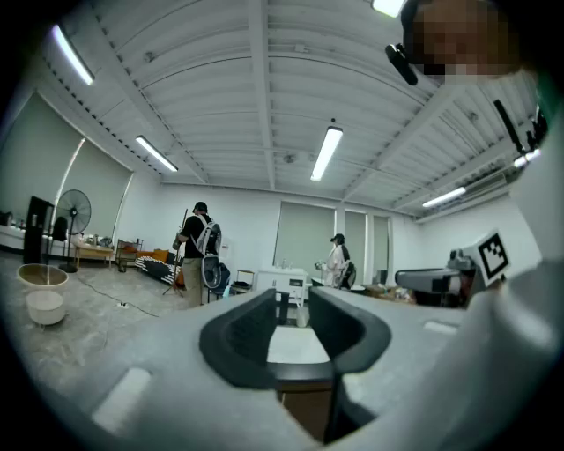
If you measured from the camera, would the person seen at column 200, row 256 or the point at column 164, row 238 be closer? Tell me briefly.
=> The person seen at column 200, row 256 is closer.
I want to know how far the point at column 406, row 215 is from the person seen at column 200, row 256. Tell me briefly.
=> 18.1 feet or so.
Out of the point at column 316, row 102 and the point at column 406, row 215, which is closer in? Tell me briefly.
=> The point at column 316, row 102, it seems.
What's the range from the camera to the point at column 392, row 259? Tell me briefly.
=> Estimated at 10.5 feet.
